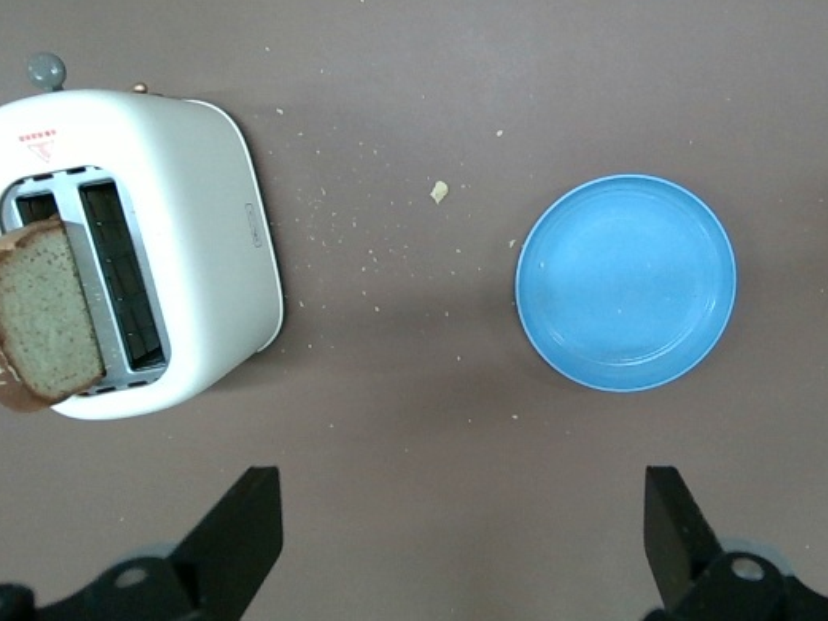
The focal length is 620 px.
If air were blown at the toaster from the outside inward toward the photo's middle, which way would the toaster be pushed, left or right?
Right
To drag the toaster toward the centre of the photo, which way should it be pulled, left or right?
Right
